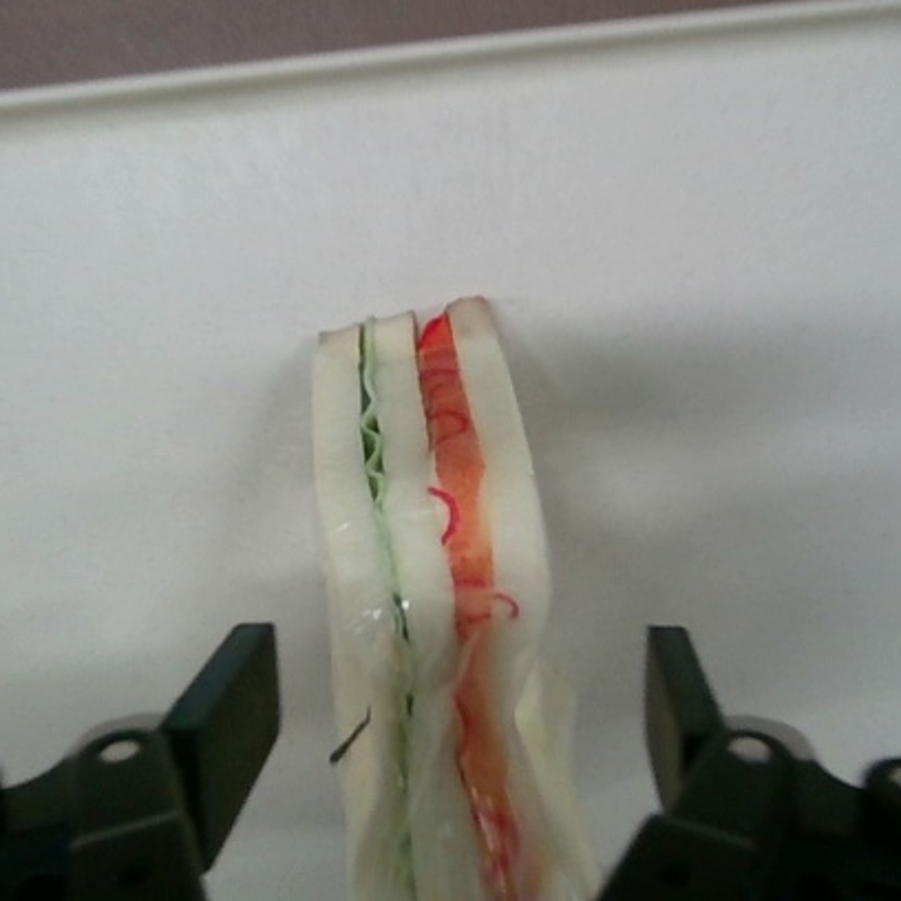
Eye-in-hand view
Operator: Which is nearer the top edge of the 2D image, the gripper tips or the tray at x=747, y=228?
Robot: the tray at x=747, y=228
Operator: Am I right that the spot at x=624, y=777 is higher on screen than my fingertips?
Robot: no
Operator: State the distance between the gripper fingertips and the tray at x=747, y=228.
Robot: 14.3 cm
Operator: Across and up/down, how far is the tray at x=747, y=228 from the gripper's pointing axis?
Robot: right: 7.4 cm; up: 8.2 cm
